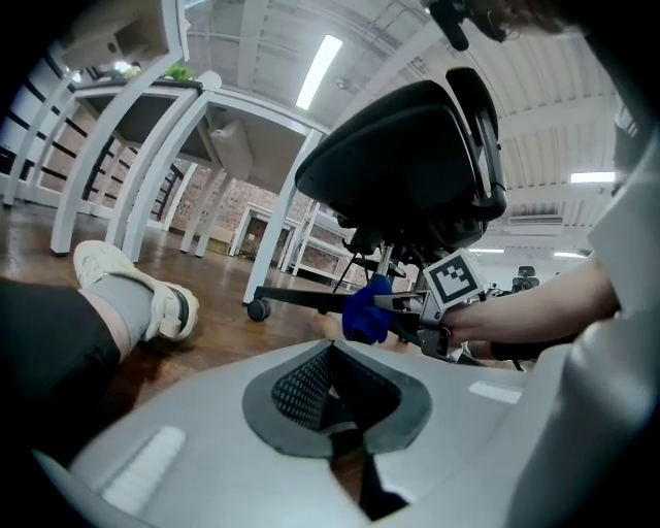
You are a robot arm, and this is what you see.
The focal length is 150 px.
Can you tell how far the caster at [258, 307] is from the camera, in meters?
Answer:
0.405
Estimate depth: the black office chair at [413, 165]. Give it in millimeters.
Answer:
232
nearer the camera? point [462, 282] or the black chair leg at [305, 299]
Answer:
point [462, 282]
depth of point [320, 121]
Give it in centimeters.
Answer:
48.3
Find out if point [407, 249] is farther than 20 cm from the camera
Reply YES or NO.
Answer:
YES
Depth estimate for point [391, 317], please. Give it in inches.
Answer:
11.2
